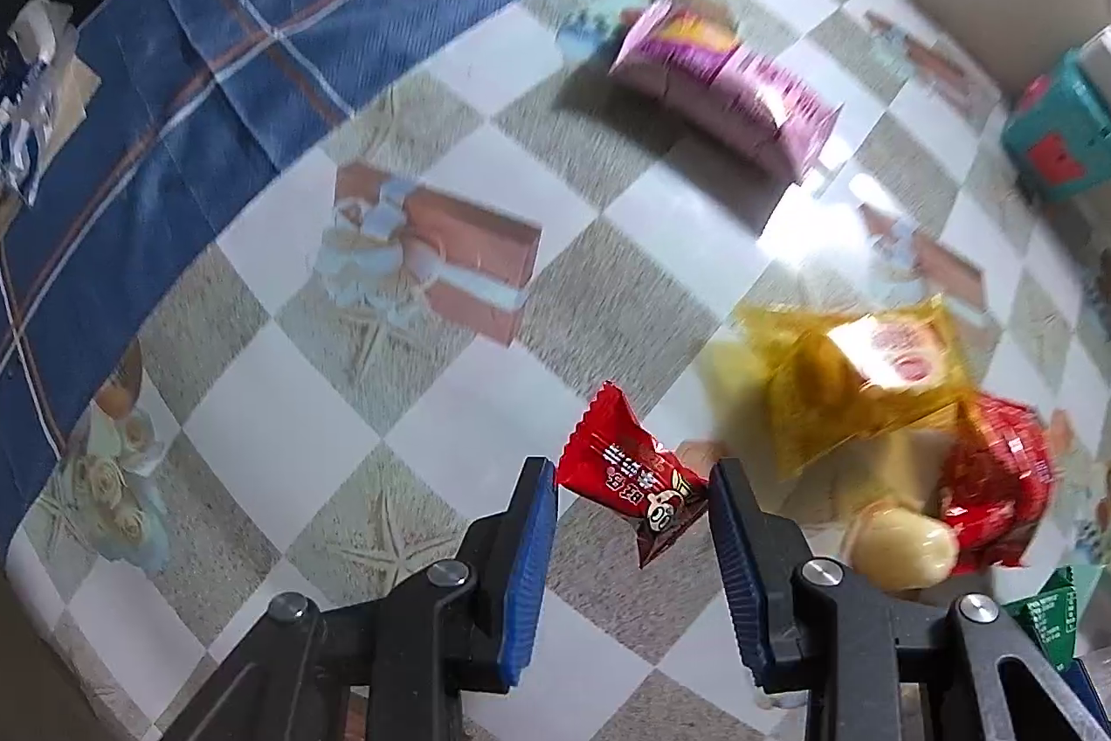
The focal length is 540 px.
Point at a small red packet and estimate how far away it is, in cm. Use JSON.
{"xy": [612, 462], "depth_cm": 12.1}
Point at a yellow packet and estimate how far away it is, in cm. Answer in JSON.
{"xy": [845, 371], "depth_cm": 17.6}
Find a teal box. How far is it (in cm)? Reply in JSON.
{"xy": [1064, 139], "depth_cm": 24.9}
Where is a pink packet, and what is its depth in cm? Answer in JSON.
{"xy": [680, 56], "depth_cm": 20.2}
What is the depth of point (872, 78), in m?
0.28
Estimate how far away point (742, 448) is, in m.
0.20
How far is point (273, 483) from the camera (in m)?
0.16
